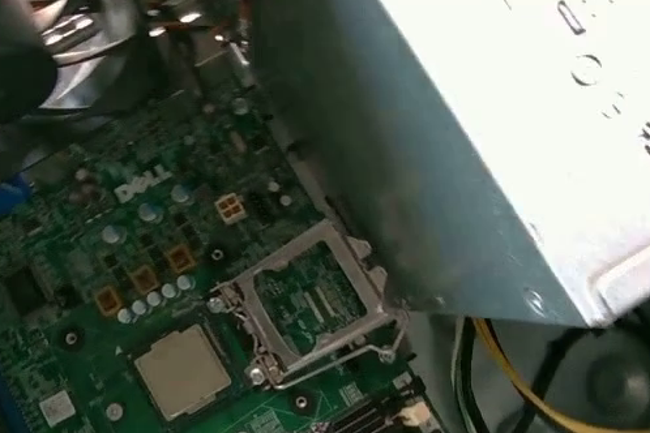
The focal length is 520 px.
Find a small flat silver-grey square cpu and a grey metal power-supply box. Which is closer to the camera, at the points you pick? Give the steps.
Small flat silver-grey square cpu: at (183, 368), depth ≈ 22.2 cm
Grey metal power-supply box: at (482, 118), depth ≈ 9.6 cm
Comparison: 9.6 < 22.2
Closer to the camera: grey metal power-supply box
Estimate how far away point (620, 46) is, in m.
0.10
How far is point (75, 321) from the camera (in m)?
0.23
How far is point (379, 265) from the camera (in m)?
0.21
